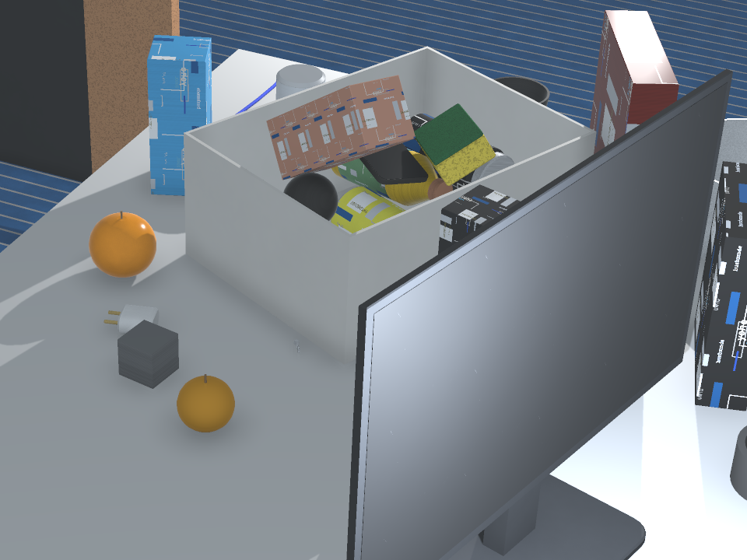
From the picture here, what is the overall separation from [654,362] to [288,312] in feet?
1.494

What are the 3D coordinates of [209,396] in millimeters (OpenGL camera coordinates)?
(-172, -122, -1811)

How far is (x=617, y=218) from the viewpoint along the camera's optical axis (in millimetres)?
1572

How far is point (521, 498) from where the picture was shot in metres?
1.667

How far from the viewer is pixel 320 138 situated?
1.986m

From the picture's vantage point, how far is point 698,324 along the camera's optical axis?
2004 mm

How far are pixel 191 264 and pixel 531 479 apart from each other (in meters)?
0.643

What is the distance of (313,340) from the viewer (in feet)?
6.524

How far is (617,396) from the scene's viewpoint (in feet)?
5.688

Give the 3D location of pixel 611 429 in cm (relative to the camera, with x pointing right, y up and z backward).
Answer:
(25.9, -16.3, -187.9)

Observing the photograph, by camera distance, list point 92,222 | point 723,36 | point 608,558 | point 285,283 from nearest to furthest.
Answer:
1. point 608,558
2. point 285,283
3. point 92,222
4. point 723,36

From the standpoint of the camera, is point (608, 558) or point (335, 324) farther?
point (335, 324)

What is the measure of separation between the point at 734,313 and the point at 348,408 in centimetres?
43.0

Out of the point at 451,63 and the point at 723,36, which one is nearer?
the point at 451,63

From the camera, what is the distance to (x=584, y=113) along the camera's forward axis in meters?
4.339

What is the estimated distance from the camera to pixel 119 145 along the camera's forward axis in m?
3.505

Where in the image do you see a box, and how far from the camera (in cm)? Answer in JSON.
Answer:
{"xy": [724, 299], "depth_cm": 184.4}

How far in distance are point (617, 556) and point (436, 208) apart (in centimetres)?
46.7
